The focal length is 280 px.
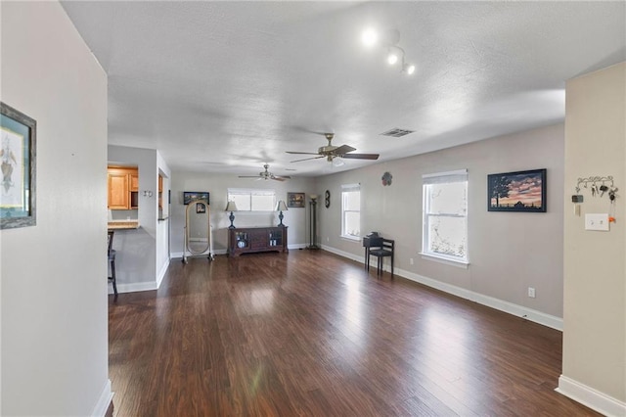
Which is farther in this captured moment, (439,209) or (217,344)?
(439,209)

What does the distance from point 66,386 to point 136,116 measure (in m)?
2.54

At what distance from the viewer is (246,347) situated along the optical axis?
2.79 meters

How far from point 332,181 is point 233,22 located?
7.04m

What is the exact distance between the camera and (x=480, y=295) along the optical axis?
13.5ft

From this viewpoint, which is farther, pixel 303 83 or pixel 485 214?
pixel 485 214

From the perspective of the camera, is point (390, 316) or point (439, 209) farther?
point (439, 209)

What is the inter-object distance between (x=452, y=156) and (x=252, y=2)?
13.7ft

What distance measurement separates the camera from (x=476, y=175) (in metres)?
4.20

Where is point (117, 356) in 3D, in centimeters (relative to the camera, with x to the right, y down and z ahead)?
(-182, 138, 260)

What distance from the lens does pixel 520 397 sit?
2090mm

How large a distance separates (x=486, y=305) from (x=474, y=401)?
2.35 metres

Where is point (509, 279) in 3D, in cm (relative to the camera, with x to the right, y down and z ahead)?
(266, 96, 378)

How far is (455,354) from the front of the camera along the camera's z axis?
2678 mm

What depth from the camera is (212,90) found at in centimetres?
230

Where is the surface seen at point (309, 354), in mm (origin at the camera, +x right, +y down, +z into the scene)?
(-33, 1397, 2662)

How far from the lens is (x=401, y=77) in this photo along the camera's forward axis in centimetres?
208

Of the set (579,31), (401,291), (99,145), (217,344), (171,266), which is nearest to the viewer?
(579,31)

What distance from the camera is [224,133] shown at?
3648mm

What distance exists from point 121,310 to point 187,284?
4.36 ft

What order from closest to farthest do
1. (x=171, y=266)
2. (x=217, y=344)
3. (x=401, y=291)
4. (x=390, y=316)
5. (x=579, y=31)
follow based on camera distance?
(x=579, y=31) → (x=217, y=344) → (x=390, y=316) → (x=401, y=291) → (x=171, y=266)

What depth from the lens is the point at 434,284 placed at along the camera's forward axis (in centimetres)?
490

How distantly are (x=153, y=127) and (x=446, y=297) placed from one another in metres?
4.79
